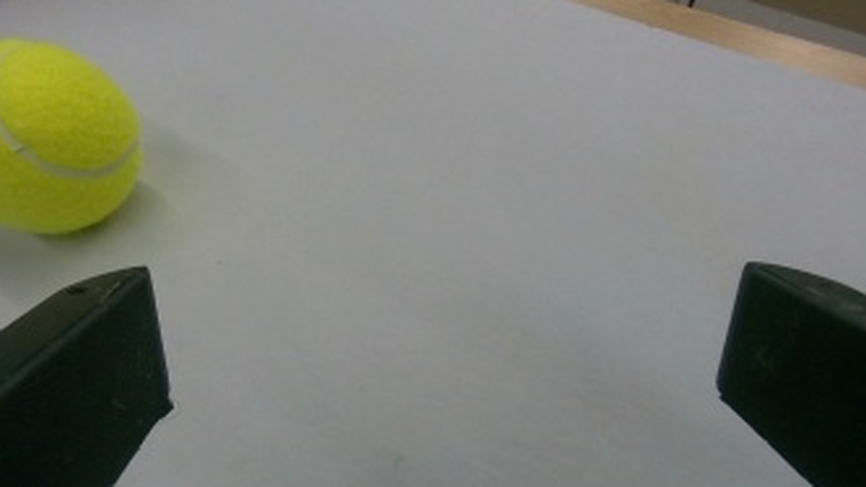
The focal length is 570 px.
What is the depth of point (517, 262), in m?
0.218
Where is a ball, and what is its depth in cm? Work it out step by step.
Position in the image: (32, 130)
Edge pixels: (29, 40), (29, 231)
Apparent size = 231 - 40 = 191 px
Physical size ~ 6.3 cm
Distance from the camera = focal length * physical size / apparent size = 570 * 6.3 / 191 = 18.8 cm
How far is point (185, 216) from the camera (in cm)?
22.6
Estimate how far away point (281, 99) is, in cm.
28.3
